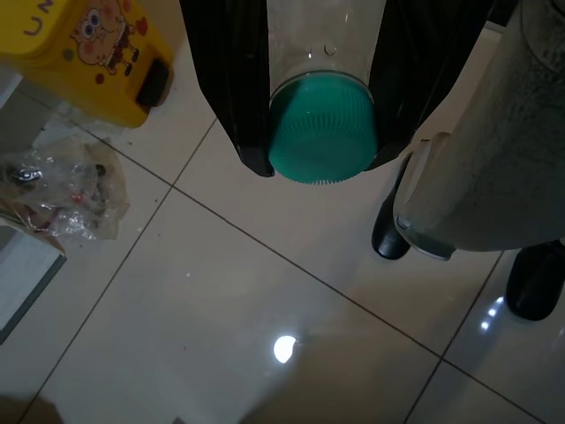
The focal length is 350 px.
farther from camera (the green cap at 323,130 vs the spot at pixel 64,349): The spot at pixel 64,349.
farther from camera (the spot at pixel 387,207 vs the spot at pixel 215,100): The spot at pixel 387,207.
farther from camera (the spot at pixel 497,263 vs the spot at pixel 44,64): The spot at pixel 497,263.
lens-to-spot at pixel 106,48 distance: 55 cm.
